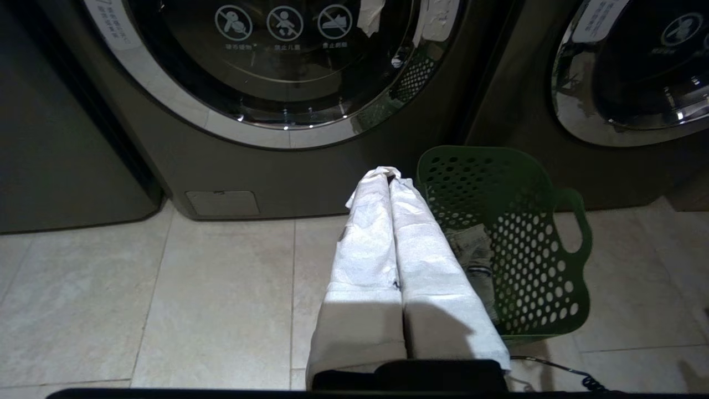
From the viewpoint of this photo, the spot at (568, 241) is 98.1 cm away.
From the viewpoint of this photo, the spot at (692, 220) is 103.1 cm away.
From the viewpoint of this photo, the spot at (475, 129) is 76.2 cm away.
From the viewpoint of this photo, the spot at (451, 86) is 66.3 cm away.
From the viewpoint of this photo, the spot at (667, 28) is 55.6 cm away.
From the viewpoint of this photo, the spot at (116, 274) is 85.8 cm away.
A string stretched from the spot at (568, 241) to the spot at (667, 28) would measure 57.9 cm.
The distance between the camera and the spot at (332, 85) comes out to 62.3 cm.
